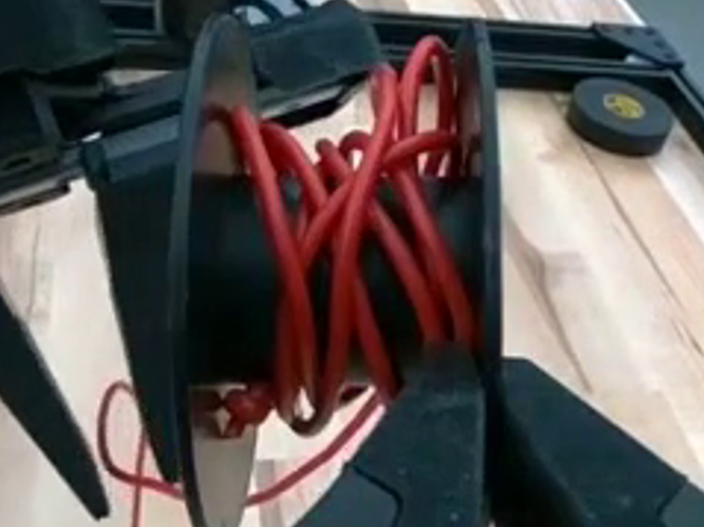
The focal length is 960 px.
What is the true 3D distance from the spot at (537,80) to the spot at (396,493)? -> About 0.682 metres.
Need the farther of the spot at (469,331) and the spot at (25,216) from the camera. -> The spot at (25,216).
Which is the more distant of the spot at (266,357) and the spot at (98,342)? -> The spot at (98,342).
